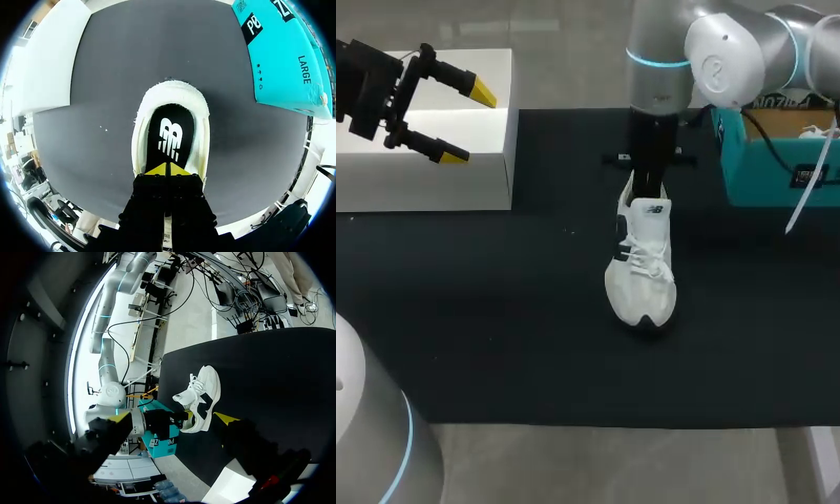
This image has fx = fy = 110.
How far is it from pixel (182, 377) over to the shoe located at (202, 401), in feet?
0.9 feet
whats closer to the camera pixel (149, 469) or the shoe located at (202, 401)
the shoe located at (202, 401)
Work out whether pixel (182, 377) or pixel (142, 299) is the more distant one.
pixel (142, 299)
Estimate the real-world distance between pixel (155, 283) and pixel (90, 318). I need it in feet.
8.5 feet
